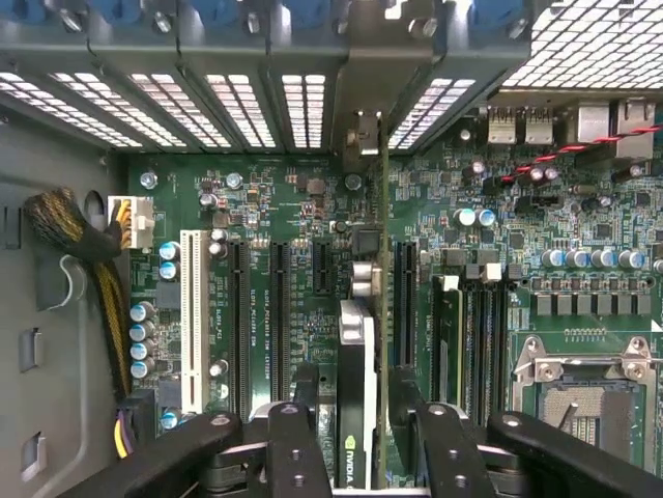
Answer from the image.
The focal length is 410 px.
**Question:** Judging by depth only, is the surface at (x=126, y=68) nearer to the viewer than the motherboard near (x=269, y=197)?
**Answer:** yes

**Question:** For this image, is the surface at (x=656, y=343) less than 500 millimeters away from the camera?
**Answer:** yes

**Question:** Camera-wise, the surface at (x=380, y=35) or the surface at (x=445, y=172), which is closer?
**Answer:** the surface at (x=380, y=35)

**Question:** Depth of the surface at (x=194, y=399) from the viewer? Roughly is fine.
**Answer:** 193 millimeters

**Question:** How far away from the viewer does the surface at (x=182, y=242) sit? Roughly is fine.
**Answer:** 190 millimeters

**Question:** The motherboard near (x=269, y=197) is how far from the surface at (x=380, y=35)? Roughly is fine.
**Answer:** 120 millimeters

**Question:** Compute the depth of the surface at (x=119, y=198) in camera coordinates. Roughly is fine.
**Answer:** 179 millimeters

